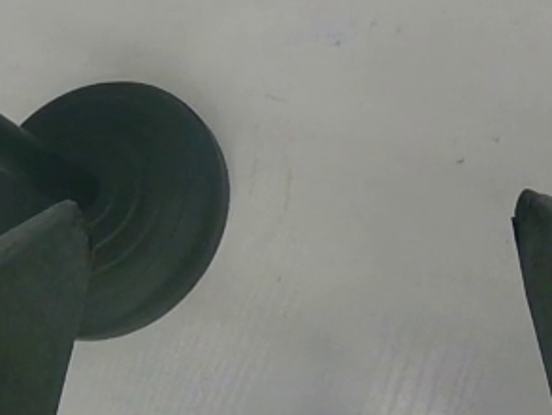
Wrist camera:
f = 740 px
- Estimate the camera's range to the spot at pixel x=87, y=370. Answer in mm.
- 304 mm, roughly.
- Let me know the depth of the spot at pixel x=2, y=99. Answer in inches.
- The spot at pixel x=2, y=99 sits about 14.1 in away.
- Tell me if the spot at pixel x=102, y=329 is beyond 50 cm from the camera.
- no
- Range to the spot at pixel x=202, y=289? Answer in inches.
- Estimated at 11.9 in.
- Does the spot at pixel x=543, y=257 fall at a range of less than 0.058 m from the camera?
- no
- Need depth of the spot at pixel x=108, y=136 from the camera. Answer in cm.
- The spot at pixel x=108, y=136 sits about 31.6 cm away.
